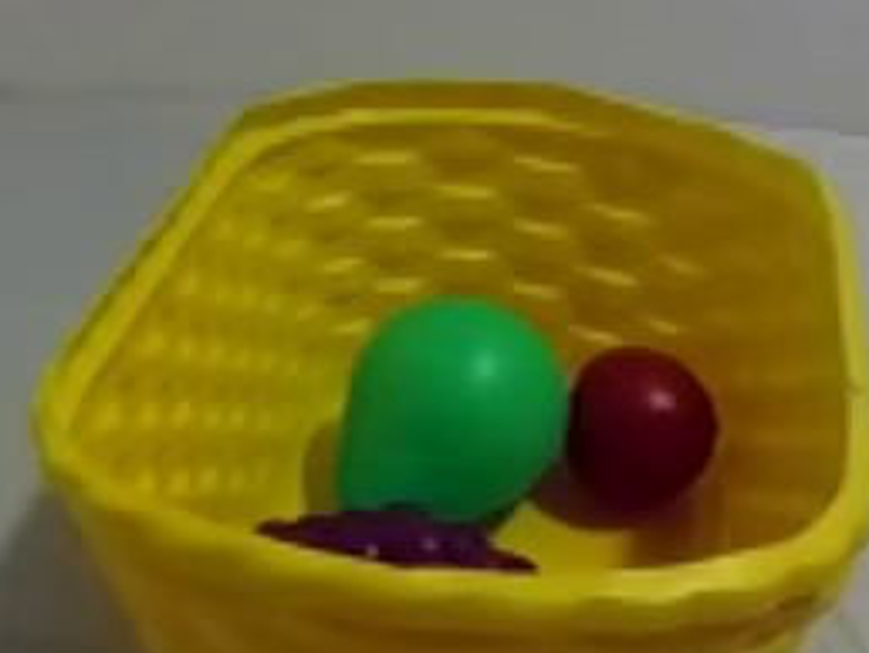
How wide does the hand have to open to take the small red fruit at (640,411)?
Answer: ~4.6 cm
